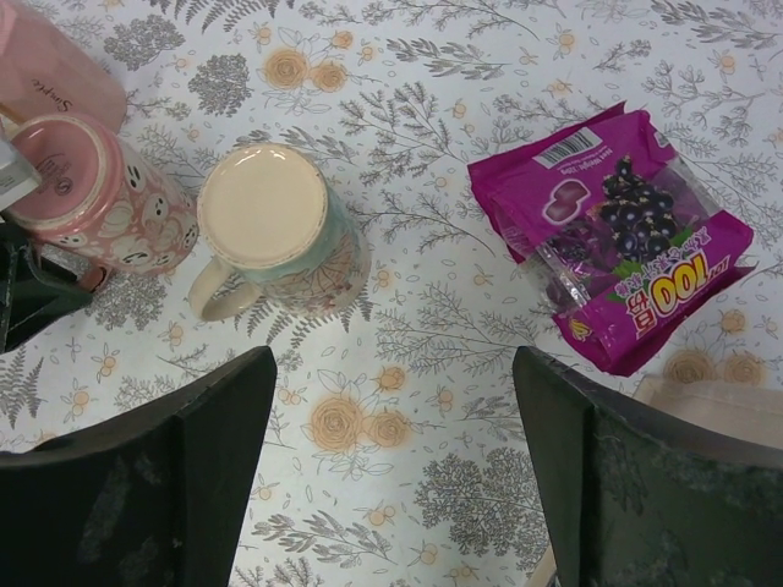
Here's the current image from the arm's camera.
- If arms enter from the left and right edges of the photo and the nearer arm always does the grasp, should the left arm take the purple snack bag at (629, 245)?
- No
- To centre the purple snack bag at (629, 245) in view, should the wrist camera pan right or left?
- Right
